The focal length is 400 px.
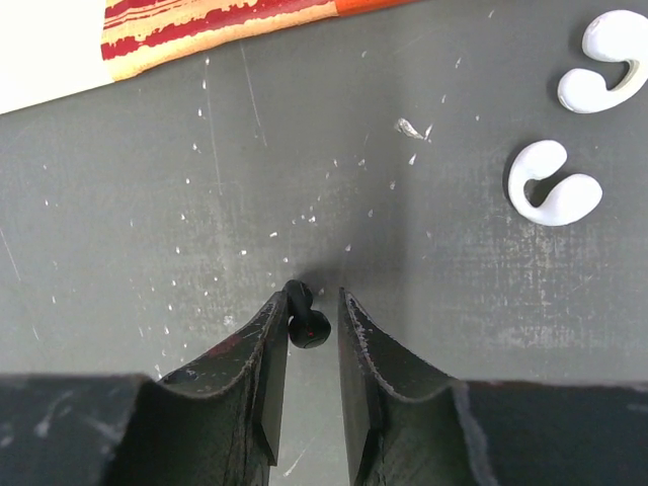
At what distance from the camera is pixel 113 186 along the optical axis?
174mm

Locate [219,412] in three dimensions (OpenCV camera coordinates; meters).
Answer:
(-0.013, 0.020, 0.048)

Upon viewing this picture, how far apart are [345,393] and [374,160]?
81 millimetres

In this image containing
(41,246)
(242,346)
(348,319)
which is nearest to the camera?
(242,346)

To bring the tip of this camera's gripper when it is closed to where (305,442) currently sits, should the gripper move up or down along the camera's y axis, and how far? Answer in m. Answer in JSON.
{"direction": "down", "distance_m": 0.066}

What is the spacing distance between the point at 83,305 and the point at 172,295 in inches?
2.01

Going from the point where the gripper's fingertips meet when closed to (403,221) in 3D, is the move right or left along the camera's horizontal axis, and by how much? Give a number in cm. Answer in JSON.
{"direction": "right", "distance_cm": 3.3}

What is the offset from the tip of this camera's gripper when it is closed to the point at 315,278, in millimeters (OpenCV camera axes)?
(0, -7, 10)

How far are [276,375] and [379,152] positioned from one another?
8.4 centimetres

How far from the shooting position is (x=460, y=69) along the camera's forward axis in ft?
0.435

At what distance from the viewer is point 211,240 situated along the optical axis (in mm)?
167

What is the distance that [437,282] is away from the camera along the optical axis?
14.7 cm

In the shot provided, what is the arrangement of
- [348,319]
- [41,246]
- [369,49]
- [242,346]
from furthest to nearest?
[41,246], [369,49], [348,319], [242,346]

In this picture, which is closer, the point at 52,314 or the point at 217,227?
the point at 217,227

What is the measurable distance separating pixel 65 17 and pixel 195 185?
8.6cm

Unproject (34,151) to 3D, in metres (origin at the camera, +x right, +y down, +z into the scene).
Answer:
(-0.133, -0.044, 0.181)

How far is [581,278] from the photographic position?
13.5cm

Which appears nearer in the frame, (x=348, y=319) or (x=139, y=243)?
(x=348, y=319)

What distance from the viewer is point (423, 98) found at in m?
0.137

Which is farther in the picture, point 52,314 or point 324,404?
point 52,314

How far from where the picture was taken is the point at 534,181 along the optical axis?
0.132 m

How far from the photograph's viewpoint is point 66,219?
0.183 m

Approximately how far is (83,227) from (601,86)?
0.684ft

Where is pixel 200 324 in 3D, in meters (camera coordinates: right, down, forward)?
(-0.054, 0.035, 0.176)

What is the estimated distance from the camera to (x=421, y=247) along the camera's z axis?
147mm

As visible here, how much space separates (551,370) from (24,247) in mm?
239

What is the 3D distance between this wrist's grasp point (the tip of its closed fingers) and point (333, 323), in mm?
18
